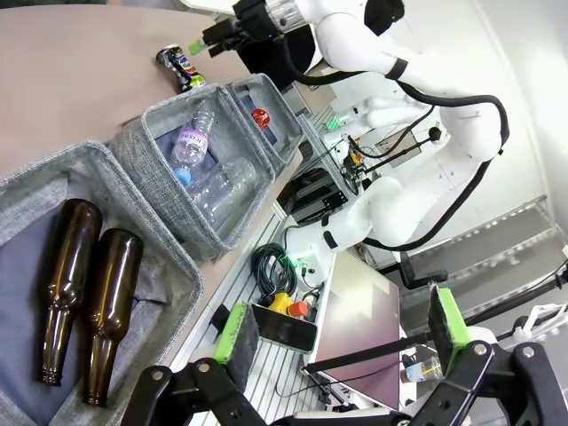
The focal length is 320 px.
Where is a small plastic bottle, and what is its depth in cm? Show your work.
Location: (190, 148)
Endpoints: (178, 136), (207, 149)
Size in pixels = √((207 − 178)² + (149 − 136)²) = 32 px
Actual size ≈ 5.4 cm
Depth = focal length × actual size / size in pixels = 320 × 5.4 / 32 = 54.0 cm
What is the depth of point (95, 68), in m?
0.43
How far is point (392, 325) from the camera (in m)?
1.12
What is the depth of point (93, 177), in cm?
33.0
